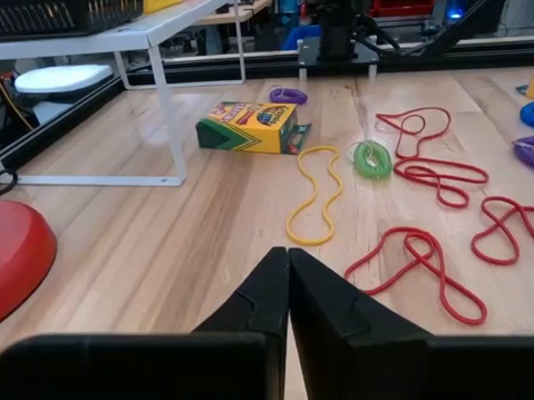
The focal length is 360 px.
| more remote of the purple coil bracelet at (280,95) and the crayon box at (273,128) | The purple coil bracelet. |
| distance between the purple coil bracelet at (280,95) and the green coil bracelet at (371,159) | 8.2 inches. |
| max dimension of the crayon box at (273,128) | 5.1 inches. |
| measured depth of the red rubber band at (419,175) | 12.3 inches. |
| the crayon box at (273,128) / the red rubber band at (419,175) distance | 5.7 inches. |
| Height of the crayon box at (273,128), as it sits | 1.1 inches. |
